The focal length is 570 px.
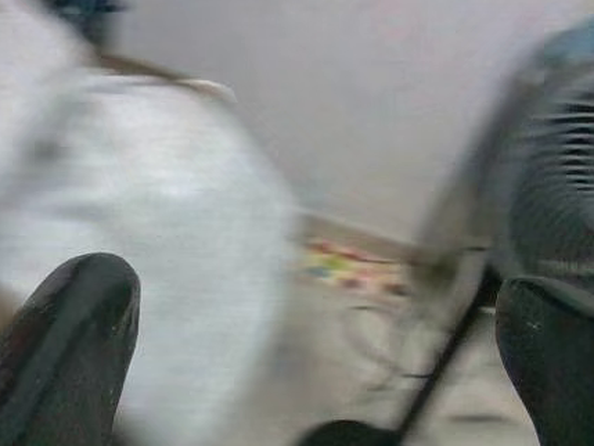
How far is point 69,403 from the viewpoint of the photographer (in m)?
0.07

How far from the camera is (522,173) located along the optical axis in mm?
537

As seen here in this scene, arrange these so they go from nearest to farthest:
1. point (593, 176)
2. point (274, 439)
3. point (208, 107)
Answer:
point (208, 107) < point (593, 176) < point (274, 439)

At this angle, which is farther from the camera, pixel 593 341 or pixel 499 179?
pixel 499 179

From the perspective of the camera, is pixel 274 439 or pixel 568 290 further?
pixel 274 439

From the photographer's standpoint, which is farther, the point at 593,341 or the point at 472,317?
the point at 472,317

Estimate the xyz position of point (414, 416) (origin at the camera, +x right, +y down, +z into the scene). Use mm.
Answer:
(172, 284, 815)

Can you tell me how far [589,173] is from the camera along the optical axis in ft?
1.74

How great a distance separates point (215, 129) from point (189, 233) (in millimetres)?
80

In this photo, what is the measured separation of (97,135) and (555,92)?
16.27 inches

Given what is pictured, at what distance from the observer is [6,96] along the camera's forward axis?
0.21 meters

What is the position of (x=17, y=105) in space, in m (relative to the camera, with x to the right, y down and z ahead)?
(-0.107, -0.045, 0.215)

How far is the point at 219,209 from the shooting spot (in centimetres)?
29.3

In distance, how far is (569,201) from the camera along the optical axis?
1.774 ft

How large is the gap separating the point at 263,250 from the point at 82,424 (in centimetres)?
25.2

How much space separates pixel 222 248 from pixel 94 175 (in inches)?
3.09

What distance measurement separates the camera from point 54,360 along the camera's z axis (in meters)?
0.07

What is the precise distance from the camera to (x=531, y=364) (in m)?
0.09

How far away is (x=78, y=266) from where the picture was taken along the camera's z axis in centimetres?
8.9

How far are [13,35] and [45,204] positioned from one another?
0.09 m

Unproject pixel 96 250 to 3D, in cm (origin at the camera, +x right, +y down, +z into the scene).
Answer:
(-8.0, 1.1, 22.2)

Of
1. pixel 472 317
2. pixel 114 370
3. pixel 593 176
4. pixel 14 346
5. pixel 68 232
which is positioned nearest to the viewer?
pixel 14 346
